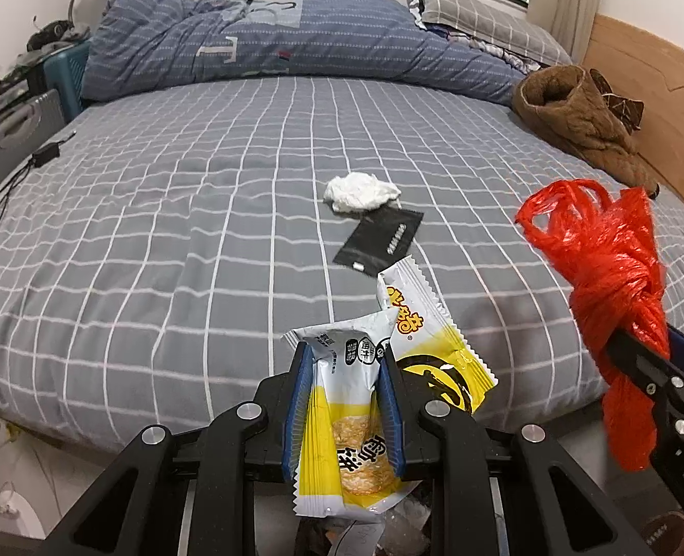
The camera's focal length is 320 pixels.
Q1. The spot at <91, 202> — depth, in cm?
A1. The spot at <91, 202> sits about 32.3cm away.

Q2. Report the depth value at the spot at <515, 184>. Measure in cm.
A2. 43.7cm from the camera.

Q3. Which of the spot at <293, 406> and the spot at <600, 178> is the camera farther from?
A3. The spot at <600, 178>.

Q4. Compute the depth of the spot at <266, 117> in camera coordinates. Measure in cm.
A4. Depth: 54.8cm.

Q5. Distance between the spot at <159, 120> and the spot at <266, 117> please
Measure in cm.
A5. That's roughly 26.0cm.

